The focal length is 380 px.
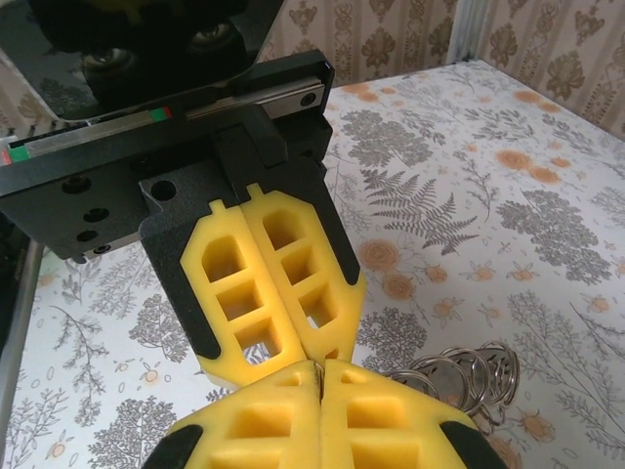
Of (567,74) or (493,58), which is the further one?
(493,58)

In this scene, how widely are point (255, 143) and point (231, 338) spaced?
53 mm

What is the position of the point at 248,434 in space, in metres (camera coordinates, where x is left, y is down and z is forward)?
(0.013, 0.038, 0.072)

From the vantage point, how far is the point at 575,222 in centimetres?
39.3

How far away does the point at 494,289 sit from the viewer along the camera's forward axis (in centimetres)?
33.9

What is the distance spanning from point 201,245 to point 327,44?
66.0 cm

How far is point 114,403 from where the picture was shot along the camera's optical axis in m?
0.282

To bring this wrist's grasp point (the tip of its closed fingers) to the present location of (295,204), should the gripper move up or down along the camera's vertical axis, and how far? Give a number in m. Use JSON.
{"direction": "up", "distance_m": 0.044}

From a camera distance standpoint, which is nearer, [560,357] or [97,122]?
[97,122]

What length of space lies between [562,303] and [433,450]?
33.4cm

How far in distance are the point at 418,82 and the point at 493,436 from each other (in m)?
0.544

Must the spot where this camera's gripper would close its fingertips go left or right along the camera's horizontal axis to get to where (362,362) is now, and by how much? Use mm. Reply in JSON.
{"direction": "right", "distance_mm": 36}

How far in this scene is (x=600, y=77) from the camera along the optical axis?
0.535m

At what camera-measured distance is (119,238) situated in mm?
127

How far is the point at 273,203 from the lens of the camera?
0.344 ft

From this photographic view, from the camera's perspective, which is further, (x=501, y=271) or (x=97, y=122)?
(x=501, y=271)

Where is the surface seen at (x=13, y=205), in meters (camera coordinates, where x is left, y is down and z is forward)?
(0.072, -0.007, 0.089)

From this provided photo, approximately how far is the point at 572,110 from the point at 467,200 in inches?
12.68

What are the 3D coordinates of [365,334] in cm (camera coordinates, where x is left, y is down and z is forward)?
(-4.1, 8.2, 31.3)

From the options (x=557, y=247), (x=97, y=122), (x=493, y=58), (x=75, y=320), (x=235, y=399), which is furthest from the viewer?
(x=493, y=58)

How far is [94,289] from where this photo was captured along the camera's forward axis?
14.03 inches

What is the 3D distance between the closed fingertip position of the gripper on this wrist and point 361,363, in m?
0.216

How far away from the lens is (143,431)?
267 millimetres

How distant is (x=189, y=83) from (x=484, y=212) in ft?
1.219

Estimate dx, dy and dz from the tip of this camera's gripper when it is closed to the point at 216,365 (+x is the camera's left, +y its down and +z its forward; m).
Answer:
(0.026, -0.003, 0.001)

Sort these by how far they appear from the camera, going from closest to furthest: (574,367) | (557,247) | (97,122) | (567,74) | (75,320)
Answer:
1. (97,122)
2. (574,367)
3. (75,320)
4. (557,247)
5. (567,74)

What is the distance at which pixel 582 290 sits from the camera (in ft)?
1.095
